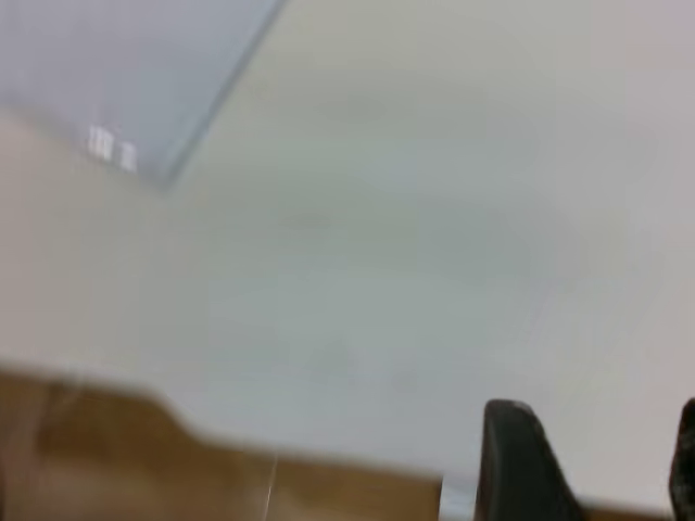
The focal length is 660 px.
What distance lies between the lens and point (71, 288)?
0.467 metres

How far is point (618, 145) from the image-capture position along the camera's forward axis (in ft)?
1.600

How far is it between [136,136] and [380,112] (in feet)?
0.606

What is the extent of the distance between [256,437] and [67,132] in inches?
10.65

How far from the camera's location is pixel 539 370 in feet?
1.447

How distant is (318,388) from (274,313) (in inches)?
2.38

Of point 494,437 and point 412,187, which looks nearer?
point 494,437

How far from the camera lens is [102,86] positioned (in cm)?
51.3

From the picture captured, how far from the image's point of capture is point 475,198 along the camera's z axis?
1.571 feet

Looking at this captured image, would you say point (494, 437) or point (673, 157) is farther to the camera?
point (673, 157)

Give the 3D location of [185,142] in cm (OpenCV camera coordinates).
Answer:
(-11.7, -9.3, 49.8)

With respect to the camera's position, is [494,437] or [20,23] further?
[20,23]

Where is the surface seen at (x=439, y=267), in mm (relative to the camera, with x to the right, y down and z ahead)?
(69, 1, 464)

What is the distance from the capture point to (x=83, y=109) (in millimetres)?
508

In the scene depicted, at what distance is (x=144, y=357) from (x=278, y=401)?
9.6 cm

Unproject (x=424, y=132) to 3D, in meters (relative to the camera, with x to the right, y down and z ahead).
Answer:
(0.062, -0.100, 0.495)

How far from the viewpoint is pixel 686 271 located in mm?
459

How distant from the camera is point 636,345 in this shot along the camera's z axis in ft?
1.460

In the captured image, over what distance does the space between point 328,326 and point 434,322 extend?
0.239ft

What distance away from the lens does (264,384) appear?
1.452 feet

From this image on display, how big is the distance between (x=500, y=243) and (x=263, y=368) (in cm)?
18.7
